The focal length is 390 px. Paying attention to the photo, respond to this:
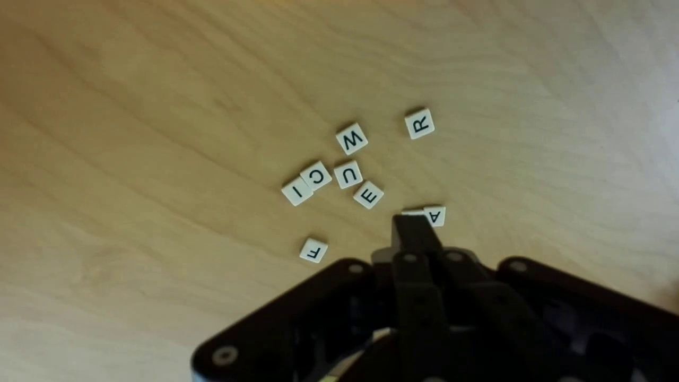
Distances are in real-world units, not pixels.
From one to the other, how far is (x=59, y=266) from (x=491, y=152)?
0.355m

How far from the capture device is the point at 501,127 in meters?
0.305

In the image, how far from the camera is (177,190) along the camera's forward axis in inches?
11.54

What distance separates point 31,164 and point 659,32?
1.514 feet

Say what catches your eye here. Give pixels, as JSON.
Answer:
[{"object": "partly hidden tile", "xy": [411, 212]}]

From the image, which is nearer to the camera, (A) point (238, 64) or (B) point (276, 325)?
(B) point (276, 325)

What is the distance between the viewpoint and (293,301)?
0.343 ft

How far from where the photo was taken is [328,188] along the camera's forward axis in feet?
1.007

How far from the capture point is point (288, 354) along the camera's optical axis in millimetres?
88

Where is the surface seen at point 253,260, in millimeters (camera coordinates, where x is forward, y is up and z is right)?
(325, -56, -74)

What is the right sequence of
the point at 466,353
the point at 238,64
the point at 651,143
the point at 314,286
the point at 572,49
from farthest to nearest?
the point at 651,143
the point at 572,49
the point at 238,64
the point at 314,286
the point at 466,353

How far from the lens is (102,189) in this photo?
28.7 centimetres

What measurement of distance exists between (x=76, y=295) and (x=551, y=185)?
1.336 ft

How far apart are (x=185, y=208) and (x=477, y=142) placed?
0.234m

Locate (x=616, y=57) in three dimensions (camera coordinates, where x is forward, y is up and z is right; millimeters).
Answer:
(290, 102, 205)

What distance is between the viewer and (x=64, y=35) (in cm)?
24.5

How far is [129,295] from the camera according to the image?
0.326m

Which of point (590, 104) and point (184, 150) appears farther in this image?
point (590, 104)
